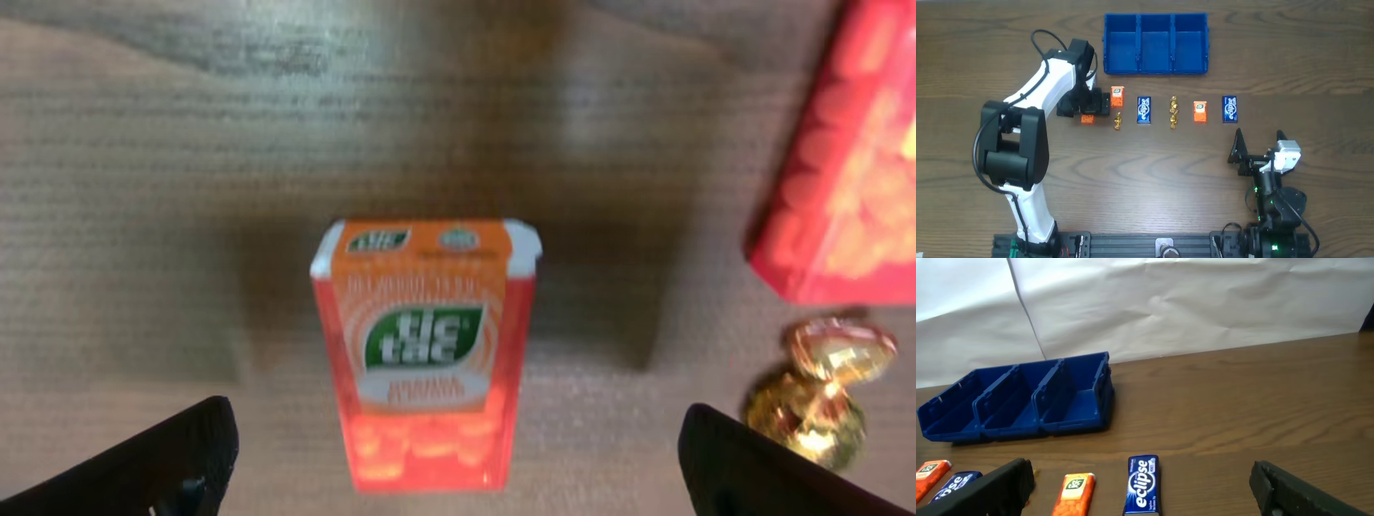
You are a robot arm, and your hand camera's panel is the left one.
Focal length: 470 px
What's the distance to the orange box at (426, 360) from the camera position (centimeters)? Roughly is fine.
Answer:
Approximately 8 centimeters.
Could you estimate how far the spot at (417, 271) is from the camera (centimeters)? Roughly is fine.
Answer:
Approximately 8 centimeters.
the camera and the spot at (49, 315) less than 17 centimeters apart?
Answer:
Yes.
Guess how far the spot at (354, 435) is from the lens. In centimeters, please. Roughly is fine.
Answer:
Approximately 9 centimeters.
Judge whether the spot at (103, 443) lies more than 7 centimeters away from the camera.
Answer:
Yes.
